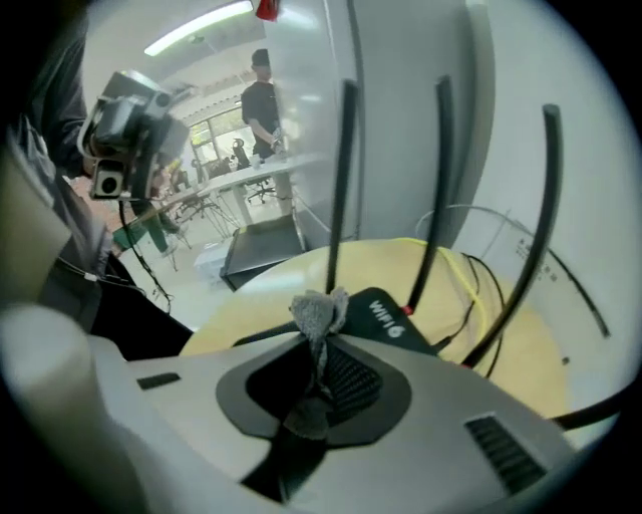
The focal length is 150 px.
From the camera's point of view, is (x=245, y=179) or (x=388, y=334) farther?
(x=245, y=179)

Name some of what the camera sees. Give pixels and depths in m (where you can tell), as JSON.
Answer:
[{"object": "small grey cloth", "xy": [319, 314], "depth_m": 0.104}, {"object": "person", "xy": [263, 91]}]

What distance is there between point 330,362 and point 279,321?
11.5 cm

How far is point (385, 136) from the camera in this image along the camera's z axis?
23.3cm

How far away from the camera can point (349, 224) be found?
336 millimetres

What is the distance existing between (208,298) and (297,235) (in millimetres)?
1075

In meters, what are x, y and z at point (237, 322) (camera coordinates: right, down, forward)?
(-0.118, 0.095, 0.190)

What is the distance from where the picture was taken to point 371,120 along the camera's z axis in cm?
20.7

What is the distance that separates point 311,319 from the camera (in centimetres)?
10.3

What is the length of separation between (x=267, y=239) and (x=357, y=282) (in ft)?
2.11

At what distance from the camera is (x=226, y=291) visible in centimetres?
116.3

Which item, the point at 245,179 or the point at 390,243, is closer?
the point at 390,243

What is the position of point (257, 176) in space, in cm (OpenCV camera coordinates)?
(-35.2, -44.6, 75.2)

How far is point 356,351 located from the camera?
0.249ft

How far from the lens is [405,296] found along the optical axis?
195mm

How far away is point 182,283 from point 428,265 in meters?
2.06

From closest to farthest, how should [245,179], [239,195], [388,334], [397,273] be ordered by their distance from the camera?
1. [388,334]
2. [397,273]
3. [245,179]
4. [239,195]

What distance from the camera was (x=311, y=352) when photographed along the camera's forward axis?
0.10 m
